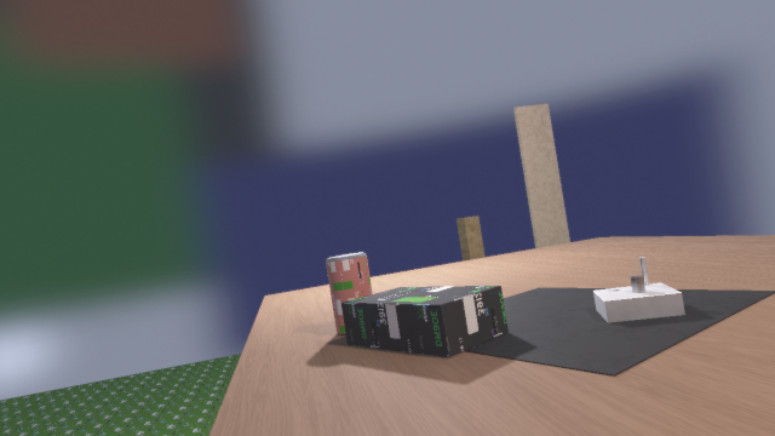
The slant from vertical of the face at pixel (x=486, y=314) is 0°.
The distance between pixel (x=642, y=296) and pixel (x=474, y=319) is 20.5 centimeters.
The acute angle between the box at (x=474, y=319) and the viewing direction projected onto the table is 41°.
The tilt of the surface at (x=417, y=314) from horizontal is 90°.
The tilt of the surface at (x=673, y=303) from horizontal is 90°.
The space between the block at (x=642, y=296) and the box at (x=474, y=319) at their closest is 11.9 centimeters.
